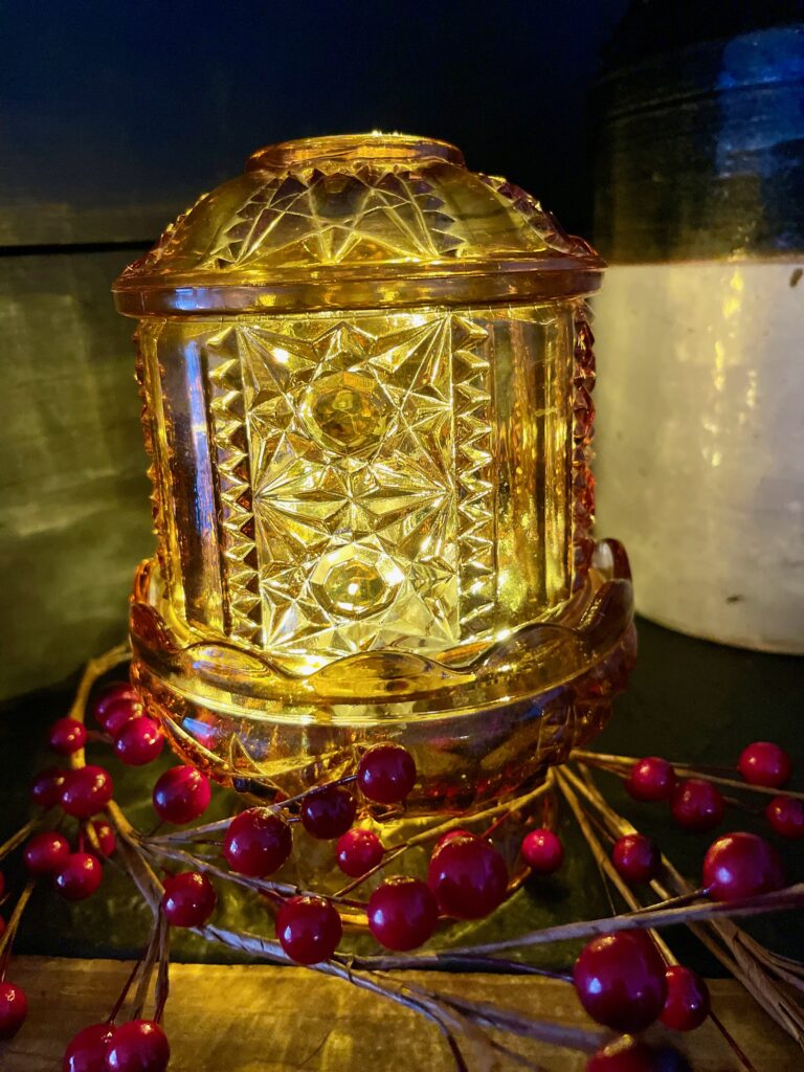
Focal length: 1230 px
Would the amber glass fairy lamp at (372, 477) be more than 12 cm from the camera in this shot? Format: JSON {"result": true}
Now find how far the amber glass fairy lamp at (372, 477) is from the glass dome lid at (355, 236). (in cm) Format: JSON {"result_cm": 5.1}
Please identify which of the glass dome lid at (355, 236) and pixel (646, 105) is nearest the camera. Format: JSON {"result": "glass dome lid at (355, 236)"}
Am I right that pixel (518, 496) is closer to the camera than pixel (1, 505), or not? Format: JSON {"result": true}
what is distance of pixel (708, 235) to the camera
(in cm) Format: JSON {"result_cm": 35.0}
